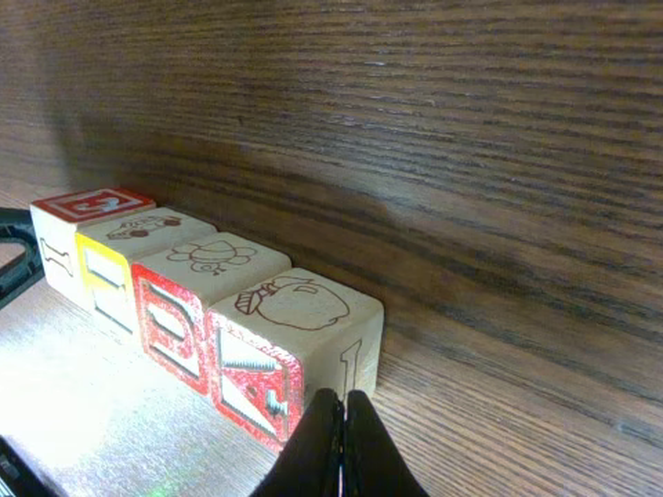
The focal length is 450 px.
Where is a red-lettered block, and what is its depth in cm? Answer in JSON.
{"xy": [187, 276], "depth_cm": 11.1}
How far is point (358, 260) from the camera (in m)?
0.11
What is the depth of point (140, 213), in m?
0.15
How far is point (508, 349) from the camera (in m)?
0.10
